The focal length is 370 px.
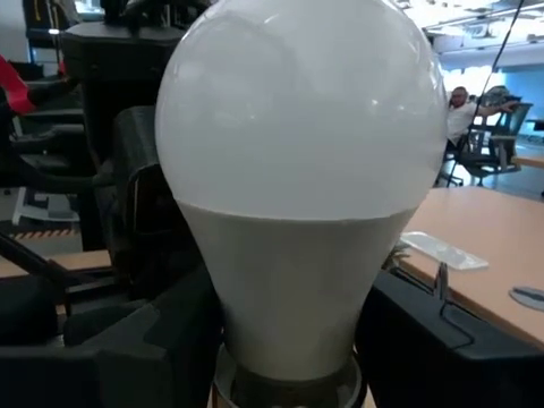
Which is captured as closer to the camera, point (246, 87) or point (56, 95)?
point (246, 87)

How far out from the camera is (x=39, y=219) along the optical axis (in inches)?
64.13

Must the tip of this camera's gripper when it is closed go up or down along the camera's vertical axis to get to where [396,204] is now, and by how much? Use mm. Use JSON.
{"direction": "up", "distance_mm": 19}

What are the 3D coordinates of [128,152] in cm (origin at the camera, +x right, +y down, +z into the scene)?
(-5.4, -1.9, 13.4)

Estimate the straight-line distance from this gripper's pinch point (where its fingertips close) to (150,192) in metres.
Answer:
0.061

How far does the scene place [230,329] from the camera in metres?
0.087

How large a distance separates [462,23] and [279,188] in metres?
6.394

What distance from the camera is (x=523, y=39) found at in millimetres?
5133

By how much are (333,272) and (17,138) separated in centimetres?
113.4

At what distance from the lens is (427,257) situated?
720 millimetres

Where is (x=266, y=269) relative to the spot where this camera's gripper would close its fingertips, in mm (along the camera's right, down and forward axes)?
(-4, -6, -38)

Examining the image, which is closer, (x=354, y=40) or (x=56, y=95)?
(x=354, y=40)

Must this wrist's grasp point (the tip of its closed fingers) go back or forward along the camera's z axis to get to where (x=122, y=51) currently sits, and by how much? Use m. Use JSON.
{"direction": "forward", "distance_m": 0.054}

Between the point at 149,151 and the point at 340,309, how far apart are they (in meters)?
0.089

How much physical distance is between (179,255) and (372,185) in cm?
11.4

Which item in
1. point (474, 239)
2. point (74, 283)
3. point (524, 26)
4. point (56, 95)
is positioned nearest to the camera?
point (56, 95)

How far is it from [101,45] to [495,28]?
248.32 inches

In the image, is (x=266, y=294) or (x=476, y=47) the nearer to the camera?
(x=266, y=294)

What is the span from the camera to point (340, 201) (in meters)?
0.065

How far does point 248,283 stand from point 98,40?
143 mm

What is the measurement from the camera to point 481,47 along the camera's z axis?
5.211m

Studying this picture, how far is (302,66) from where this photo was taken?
0.208 feet

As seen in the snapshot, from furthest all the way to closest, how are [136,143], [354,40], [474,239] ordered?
[474,239] > [136,143] > [354,40]

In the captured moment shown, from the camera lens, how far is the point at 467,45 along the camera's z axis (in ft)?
17.282

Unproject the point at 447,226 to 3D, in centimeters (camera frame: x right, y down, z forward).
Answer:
(42.5, 5.4, 92.4)

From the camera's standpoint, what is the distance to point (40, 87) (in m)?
0.169

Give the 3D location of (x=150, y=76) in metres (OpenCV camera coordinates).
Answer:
(-0.059, -0.062, 0.175)
